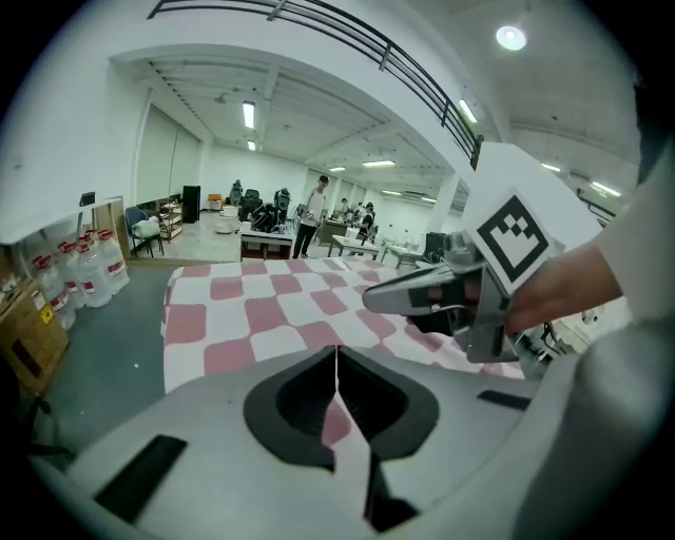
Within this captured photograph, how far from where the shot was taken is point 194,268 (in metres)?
0.30

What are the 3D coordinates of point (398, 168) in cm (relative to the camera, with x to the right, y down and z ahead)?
(189.4, -305.8, 416.8)

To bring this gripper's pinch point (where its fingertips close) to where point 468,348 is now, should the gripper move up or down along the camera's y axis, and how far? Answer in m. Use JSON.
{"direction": "down", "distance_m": 0.030}

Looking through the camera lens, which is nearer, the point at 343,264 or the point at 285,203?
the point at 343,264

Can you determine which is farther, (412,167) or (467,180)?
(412,167)

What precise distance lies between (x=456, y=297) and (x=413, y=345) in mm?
198

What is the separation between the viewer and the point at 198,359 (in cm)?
14.4

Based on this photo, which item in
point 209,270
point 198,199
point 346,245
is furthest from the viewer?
point 198,199

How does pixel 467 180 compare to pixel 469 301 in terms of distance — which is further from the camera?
pixel 467 180

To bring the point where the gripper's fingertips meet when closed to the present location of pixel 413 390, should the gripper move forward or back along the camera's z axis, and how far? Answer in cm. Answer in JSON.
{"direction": "back", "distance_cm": 5.5}

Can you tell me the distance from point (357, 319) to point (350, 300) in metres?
0.07

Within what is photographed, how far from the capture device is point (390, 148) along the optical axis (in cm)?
305.2

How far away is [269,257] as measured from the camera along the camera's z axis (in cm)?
194.8

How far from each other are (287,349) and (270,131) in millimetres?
5198

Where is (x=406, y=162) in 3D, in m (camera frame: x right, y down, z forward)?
(1.893, -2.835, 3.579)

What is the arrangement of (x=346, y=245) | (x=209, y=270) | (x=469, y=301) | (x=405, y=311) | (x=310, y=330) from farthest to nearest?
(x=346, y=245) > (x=209, y=270) > (x=310, y=330) > (x=405, y=311) > (x=469, y=301)

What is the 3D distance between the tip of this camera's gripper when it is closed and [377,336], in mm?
197

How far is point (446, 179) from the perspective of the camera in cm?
260.9

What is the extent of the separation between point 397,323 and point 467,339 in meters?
0.21

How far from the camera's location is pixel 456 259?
138mm

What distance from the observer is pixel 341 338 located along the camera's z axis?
0.842 feet

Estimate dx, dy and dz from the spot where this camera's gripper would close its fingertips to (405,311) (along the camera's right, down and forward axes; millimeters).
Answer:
(64, -9, 44)

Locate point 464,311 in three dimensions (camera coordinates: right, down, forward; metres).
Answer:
(0.128, 0.043, 0.130)

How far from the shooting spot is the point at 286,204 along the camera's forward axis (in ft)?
14.50

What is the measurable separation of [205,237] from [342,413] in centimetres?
413.0

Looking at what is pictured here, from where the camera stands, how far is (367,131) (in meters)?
2.48

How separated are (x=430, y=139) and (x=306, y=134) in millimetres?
3042
